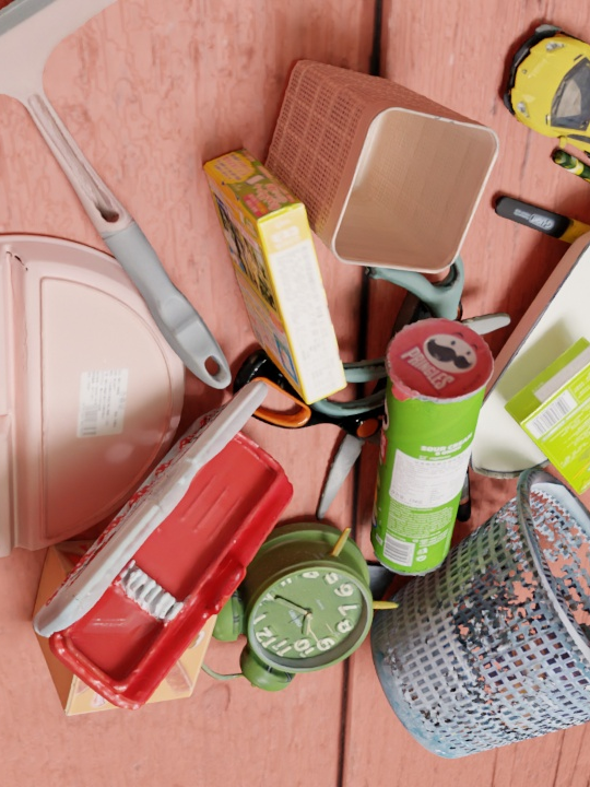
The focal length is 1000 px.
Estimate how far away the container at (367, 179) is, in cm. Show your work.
Edges: (271, 138), (475, 212)
Actual size across the view: about 12.8 cm
Size in pixels = sqrt((475 - 271)^2 + (212 - 138)^2) = 217 px
Depth = focal length * actual size / size in pixels = 1000 * 12.8 / 217 = 59.0 cm
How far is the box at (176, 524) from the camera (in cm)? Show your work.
Edges: (274, 387), (56, 655)
Actual size across the view: about 21.9 cm
Size in pixels = sqrt((274 - 56)^2 + (655 - 387)^2) = 345 px
Depth = focal length * actual size / size in pixels = 1000 * 21.9 / 345 = 63.5 cm
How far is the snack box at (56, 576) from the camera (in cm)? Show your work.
Edges: (36, 635), (212, 635)
Actual size across the view: about 12.5 cm
Size in pixels = 212 - 36 = 176 px
Depth = focal length * actual size / size in pixels = 1000 * 12.5 / 176 = 71.0 cm
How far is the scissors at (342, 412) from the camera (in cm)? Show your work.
Edges: (458, 271), (315, 517)
Actual size across the view: about 21.7 cm
Size in pixels = sqrt((458 - 315)^2 + (517 - 271)^2) = 285 px
Depth = focal length * actual size / size in pixels = 1000 * 21.7 / 285 = 76.1 cm
